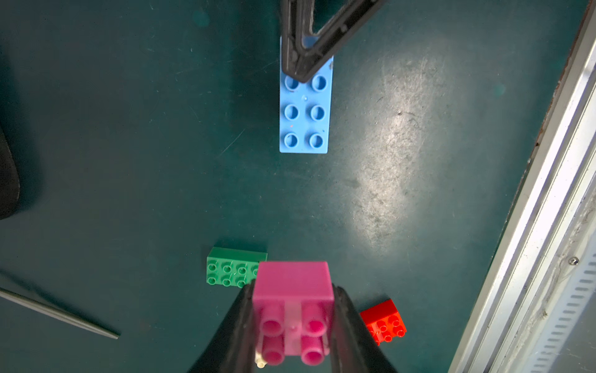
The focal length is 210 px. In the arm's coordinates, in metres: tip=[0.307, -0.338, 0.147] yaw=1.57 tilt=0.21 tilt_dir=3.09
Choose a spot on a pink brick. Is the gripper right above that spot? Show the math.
Pink brick: pixel (292, 280)
Spot straight below the gripper: (296, 299)
Gap right in the image ≈ -0.001 m
Gap up in the image ≈ 0.014 m
Image right, in the arm's axes = (cos(yaw), sin(yaw)) = (cos(1.57), sin(1.57)) = (0.001, 1.000)
Image up, in the arm's axes = (-sin(yaw), cos(yaw)) = (-1.000, 0.001)
Move = gap right · image right + gap up · image up = -0.001 · (0.001, 1.000) + 0.014 · (-1.000, 0.001) = (-0.014, -0.001) m
Goal = tip + move = (0.307, -0.338) + (-0.014, -0.001) = (0.293, -0.339) m
Length of the move = √((-0.014)² + (-0.001)²) = 0.014 m
Lined up (within 0.02 m)? 0.014 < 0.02, so yes
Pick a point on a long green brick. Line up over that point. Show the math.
Long green brick: pixel (231, 269)
Spot straight below the gripper: (296, 299)
Gap right in the image ≈ -0.068 m
Gap up in the image ≈ -0.070 m, after correcting for the viewing angle (in raw pixels, the point is above the landing spot)
Image right, in the arm's axes = (cos(yaw), sin(yaw)) = (cos(1.57), sin(1.57)) = (0.001, 1.000)
Image up, in the arm's axes = (-sin(yaw), cos(yaw)) = (-1.000, 0.001)
Move = gap right · image right + gap up · image up = -0.068 · (0.001, 1.000) + (-0.070) · (-1.000, 0.001) = (0.070, -0.068) m
Goal = tip + move = (0.307, -0.338) + (0.070, -0.068) = (0.377, -0.406) m
Length of the move = √(0.070² + (-0.068)²) = 0.098 m
Lined up before moving (within 0.02 m)? 0.098 ≥ 0.02, so no
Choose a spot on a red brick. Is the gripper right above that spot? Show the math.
Red brick: pixel (383, 321)
Spot straight below the gripper: (296, 299)
Gap right in the image ≈ 0.107 m
Gap up in the image ≈ -0.144 m
Image right, in the arm's axes = (cos(yaw), sin(yaw)) = (cos(1.57), sin(1.57)) = (0.001, 1.000)
Image up, in the arm's axes = (-sin(yaw), cos(yaw)) = (-1.000, 0.001)
Move = gap right · image right + gap up · image up = 0.107 · (0.001, 1.000) + (-0.144) · (-1.000, 0.001) = (0.144, 0.107) m
Goal = tip + move = (0.307, -0.338) + (0.144, 0.107) = (0.451, -0.231) m
Length of the move = √(0.144² + 0.107²) = 0.179 m
Lined up (within 0.02 m)? 0.179 ≥ 0.02, so no
